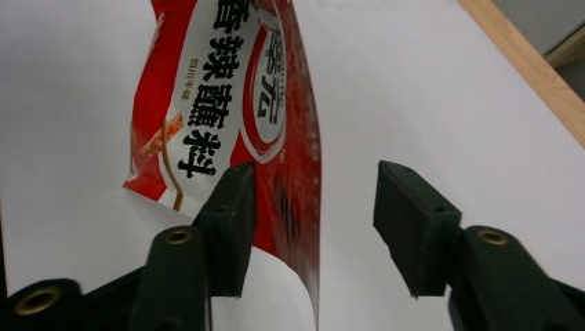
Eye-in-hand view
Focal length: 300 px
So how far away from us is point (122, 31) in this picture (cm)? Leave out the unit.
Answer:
28.0
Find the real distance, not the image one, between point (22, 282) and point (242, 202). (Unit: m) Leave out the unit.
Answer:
0.200
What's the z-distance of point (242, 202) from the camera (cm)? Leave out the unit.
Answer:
7.8
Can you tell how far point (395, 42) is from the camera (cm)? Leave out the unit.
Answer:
33.2
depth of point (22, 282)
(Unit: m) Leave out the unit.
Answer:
0.187
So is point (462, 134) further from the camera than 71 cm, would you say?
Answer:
No.
